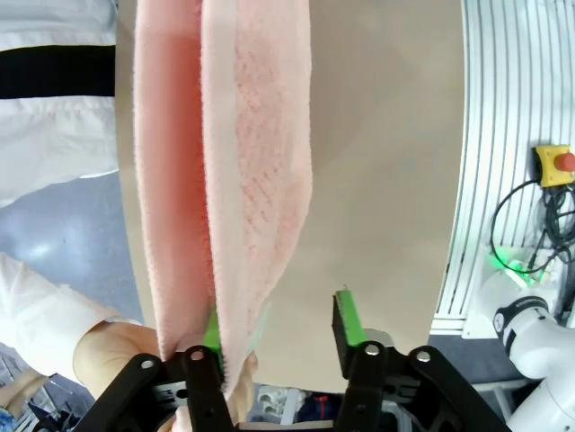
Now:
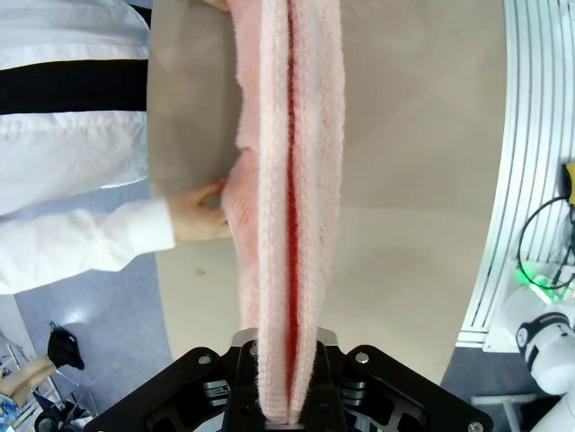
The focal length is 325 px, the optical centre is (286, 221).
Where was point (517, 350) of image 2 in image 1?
[495, 335]
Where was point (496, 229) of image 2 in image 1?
[466, 216]
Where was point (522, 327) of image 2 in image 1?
[498, 312]
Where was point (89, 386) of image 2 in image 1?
[82, 394]
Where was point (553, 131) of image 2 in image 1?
[521, 115]
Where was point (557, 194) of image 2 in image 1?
[528, 178]
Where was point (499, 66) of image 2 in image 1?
[457, 52]
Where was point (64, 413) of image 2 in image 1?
[59, 422]
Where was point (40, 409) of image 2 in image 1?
[37, 420]
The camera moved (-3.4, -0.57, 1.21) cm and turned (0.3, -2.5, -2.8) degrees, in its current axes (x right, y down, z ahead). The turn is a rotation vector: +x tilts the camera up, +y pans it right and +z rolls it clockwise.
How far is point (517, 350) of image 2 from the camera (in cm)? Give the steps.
Match in image 1: (495, 335)
Lens distortion: too large to triangulate
Depth by eye ≈ 59.9 cm
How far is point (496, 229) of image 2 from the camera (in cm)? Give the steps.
Match in image 1: (466, 216)
Lens distortion: too large to triangulate
Depth by eye ≈ 57.5 cm
